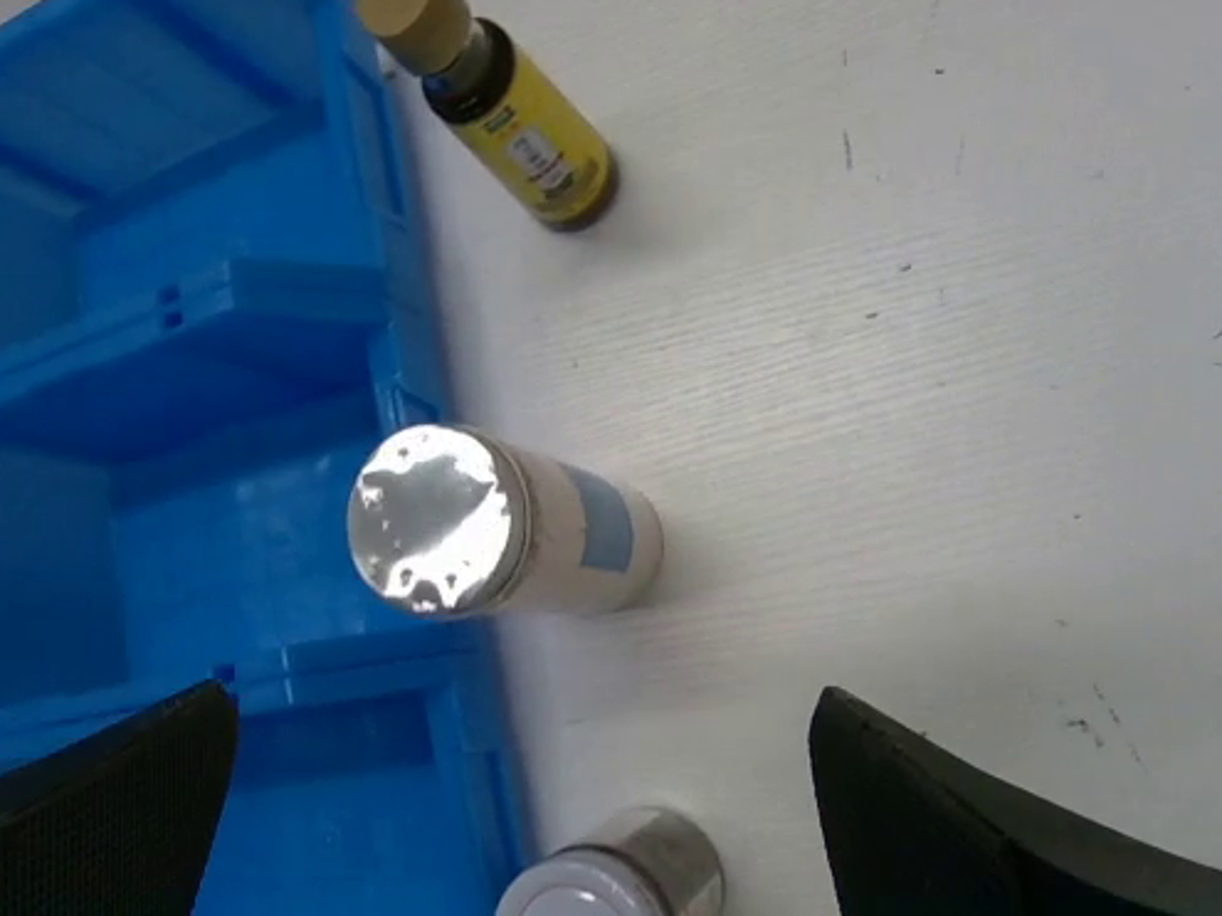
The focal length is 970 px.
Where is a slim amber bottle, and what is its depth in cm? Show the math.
Position in the image: (487, 87)
Opposite edges: (453, 127), (527, 58)
Apparent size = sqrt((527 - 453)^2 + (127 - 58)^2) = 101 px
Actual size: about 3.5 cm
Distance from the camera = focal length * actual size / apparent size = 970 * 3.5 / 101 = 33.6 cm
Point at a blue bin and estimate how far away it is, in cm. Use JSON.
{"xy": [156, 297], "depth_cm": 38.1}
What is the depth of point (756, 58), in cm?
40.1
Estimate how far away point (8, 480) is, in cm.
47.7
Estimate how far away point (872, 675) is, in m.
0.38
